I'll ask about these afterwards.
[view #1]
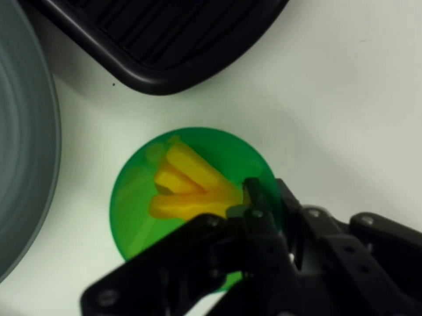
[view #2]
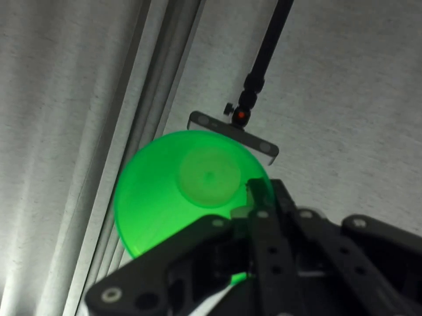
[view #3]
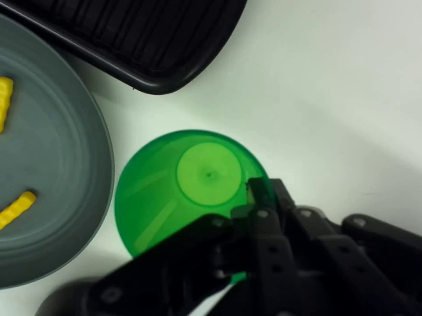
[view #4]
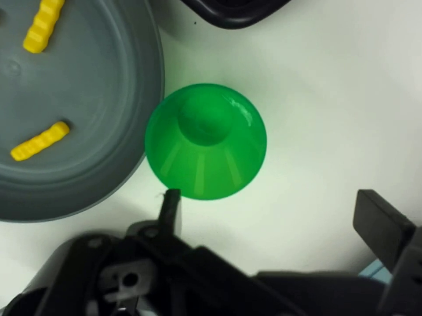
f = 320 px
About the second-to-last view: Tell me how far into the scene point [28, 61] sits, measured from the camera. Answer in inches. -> 10.2 in
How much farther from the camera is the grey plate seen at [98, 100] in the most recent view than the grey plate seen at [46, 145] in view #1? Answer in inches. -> 3.2 in
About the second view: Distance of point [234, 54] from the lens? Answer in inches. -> 39.3 in
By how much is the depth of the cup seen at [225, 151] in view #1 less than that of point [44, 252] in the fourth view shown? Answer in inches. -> 5.8 in
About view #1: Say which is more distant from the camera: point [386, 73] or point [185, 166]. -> Point [386, 73]
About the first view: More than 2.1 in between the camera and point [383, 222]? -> Yep
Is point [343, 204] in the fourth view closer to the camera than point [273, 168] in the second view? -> Yep
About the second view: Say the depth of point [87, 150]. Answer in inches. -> 48.1 in
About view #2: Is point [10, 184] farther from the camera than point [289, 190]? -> Yep
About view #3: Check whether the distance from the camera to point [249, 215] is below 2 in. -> Nope
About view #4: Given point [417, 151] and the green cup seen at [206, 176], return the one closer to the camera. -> The green cup seen at [206, 176]
